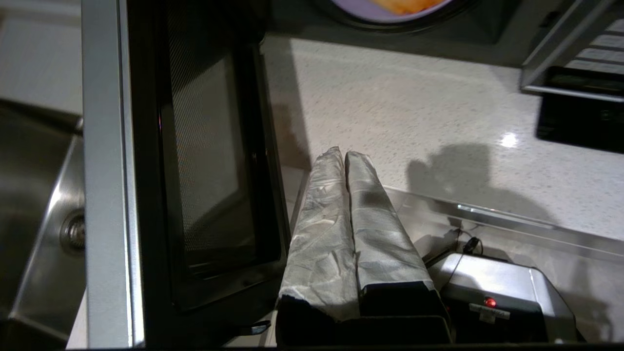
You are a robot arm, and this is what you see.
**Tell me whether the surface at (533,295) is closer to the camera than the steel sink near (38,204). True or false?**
false

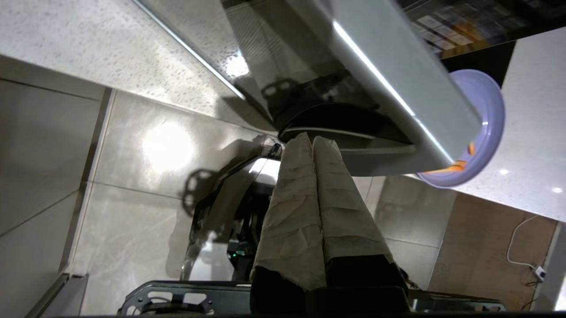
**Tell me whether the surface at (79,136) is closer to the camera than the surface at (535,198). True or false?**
false

